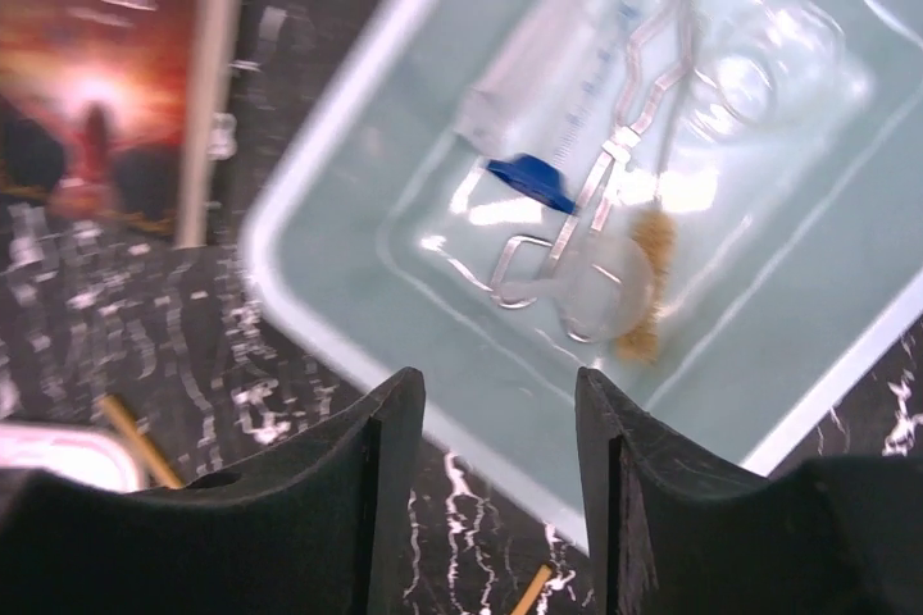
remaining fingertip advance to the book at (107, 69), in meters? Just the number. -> 0.247
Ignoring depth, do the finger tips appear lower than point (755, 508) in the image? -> no
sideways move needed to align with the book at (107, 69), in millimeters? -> 242 left
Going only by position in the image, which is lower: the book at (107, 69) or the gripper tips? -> the gripper tips
